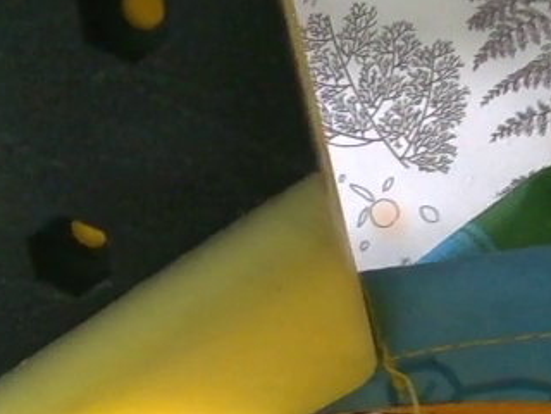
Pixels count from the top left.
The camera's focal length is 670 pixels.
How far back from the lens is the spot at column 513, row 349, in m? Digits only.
0.074

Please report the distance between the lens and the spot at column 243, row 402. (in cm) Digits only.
6.6

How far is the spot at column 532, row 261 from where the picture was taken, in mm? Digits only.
78

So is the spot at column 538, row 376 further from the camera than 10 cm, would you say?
no

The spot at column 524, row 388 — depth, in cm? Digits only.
7.4

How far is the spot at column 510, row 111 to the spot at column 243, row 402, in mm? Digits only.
165

